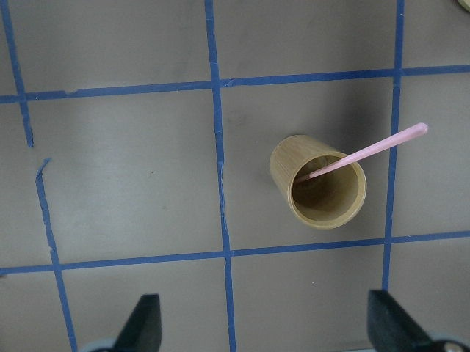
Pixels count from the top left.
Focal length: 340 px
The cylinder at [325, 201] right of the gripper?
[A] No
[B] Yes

[B] Yes

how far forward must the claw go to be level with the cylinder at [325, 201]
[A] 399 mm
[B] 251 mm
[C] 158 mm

[B] 251 mm

